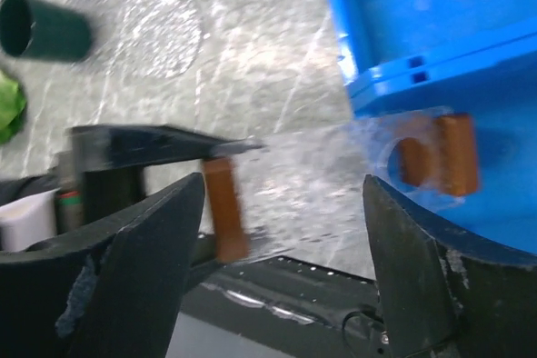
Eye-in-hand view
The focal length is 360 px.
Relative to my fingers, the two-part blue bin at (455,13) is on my right.
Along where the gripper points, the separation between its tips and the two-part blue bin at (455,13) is 22 cm.
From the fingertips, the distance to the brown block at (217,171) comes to 7 cm.
